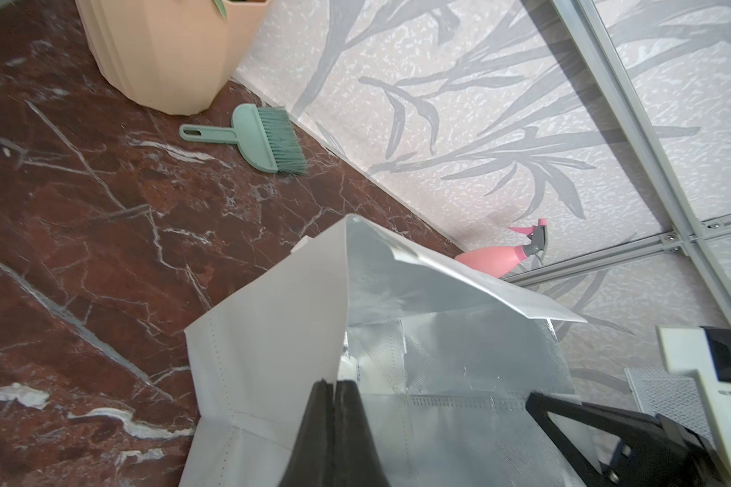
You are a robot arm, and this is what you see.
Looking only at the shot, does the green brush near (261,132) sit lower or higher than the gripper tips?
higher
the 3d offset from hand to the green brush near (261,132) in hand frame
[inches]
4.8 inches left, 1.1 inches up, 16.7 inches forward
